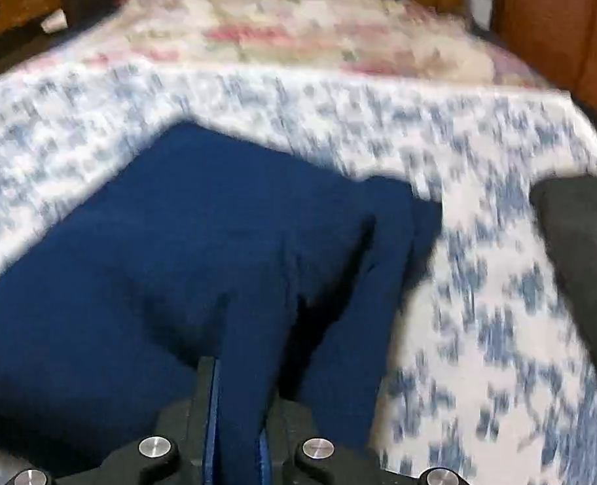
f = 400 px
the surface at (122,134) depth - 0.526 meters
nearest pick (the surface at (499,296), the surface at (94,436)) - the surface at (94,436)
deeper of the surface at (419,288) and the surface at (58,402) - the surface at (419,288)
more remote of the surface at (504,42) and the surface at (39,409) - the surface at (504,42)
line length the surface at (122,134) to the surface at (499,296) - 0.509 meters
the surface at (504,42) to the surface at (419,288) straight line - 1.329 meters
